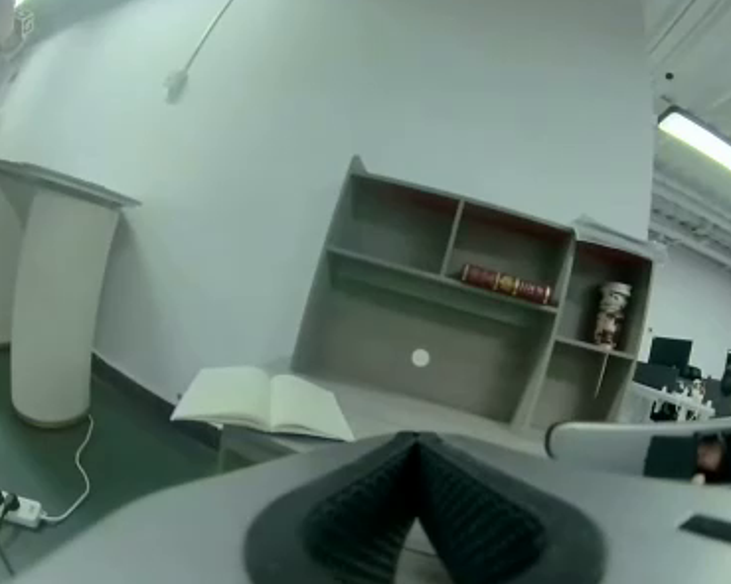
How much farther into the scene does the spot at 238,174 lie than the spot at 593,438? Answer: 863 millimeters
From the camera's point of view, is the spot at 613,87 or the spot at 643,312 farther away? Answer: the spot at 613,87
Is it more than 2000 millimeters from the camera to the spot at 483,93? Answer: no
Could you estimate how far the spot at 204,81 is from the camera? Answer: 1044 millimeters
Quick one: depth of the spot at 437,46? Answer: 869 millimeters
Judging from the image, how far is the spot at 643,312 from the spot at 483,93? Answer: 850 millimeters
